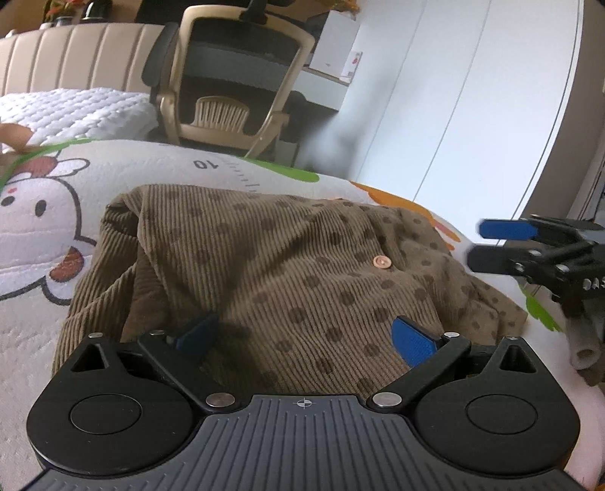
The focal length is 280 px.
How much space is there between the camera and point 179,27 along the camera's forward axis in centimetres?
67.0

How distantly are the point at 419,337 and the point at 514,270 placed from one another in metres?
0.083

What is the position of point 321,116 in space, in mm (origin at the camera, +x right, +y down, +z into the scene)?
(124, -850, 1645)

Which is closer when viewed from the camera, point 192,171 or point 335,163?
point 192,171

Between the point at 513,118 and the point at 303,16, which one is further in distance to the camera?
the point at 303,16

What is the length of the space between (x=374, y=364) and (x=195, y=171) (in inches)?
10.94

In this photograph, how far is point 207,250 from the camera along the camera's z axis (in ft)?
0.552

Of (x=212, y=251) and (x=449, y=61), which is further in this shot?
(x=449, y=61)

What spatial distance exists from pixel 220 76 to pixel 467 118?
34.24 inches

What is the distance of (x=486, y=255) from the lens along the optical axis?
0.144 meters

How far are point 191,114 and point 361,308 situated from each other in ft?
3.349

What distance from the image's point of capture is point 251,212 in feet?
0.638

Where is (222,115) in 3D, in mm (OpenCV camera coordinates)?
(-286, -492, 915)

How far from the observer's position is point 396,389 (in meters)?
0.064

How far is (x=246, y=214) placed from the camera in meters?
0.192

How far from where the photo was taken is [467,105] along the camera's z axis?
28.98 inches

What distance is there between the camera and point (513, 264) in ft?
0.433

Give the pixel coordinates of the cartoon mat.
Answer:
[42,234]
